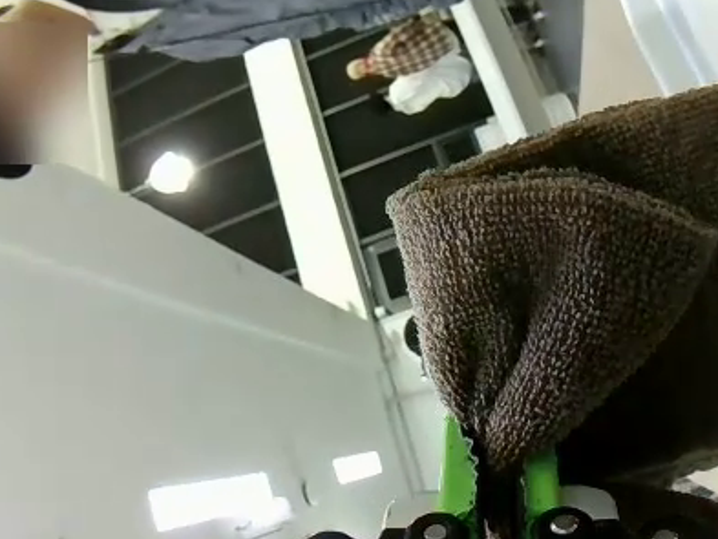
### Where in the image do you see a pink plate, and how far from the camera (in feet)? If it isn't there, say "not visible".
not visible

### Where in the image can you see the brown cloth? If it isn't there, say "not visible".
(651, 295)

